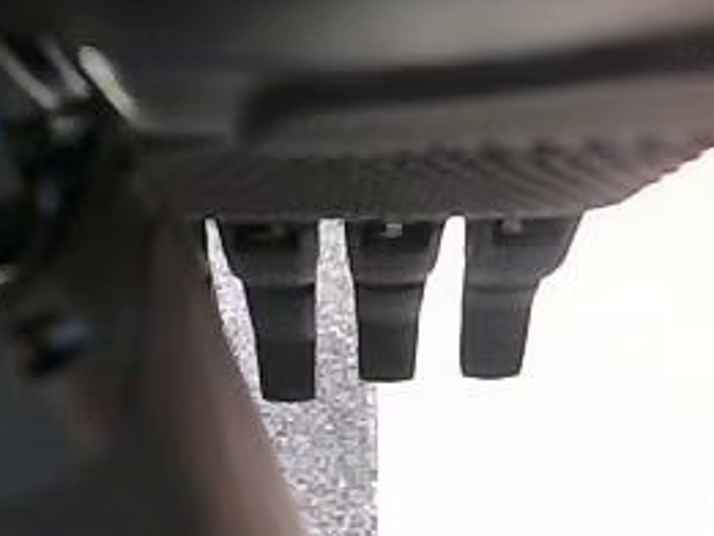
I'm wondering how far pixel (x=31, y=430) is from pixel (x=116, y=531). [centimetres] Roughly is fine. Number only.
Answer:
1
what is distance of pixel (x=646, y=170) to the camera
[centimetres] Roughly is fine. Number only.
Answer:
7
Find the depth of pixel (x=228, y=351). [centimetres] Roughly is fine. Number only.
Answer:
7
How far into the scene is pixel (x=116, y=531), counting from the camera in centimetres? Roughly is fine. Number only.
Answer:
6
